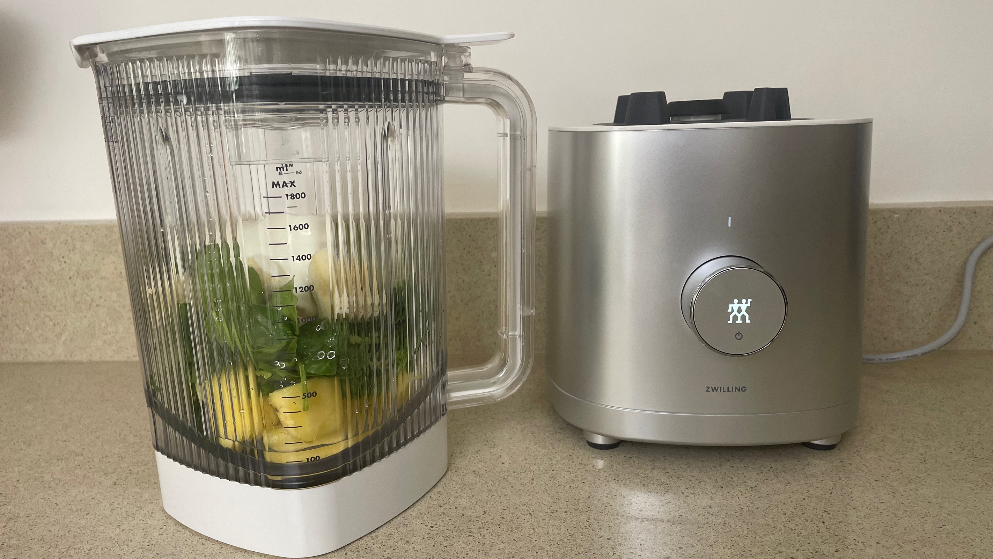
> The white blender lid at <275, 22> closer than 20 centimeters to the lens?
no
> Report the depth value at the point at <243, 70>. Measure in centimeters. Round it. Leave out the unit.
39
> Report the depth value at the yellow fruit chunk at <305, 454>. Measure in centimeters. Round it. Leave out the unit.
43
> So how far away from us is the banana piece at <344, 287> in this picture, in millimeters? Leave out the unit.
424
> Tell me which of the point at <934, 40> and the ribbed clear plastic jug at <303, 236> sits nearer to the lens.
ribbed clear plastic jug at <303, 236>
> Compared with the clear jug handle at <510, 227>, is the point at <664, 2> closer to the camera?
no
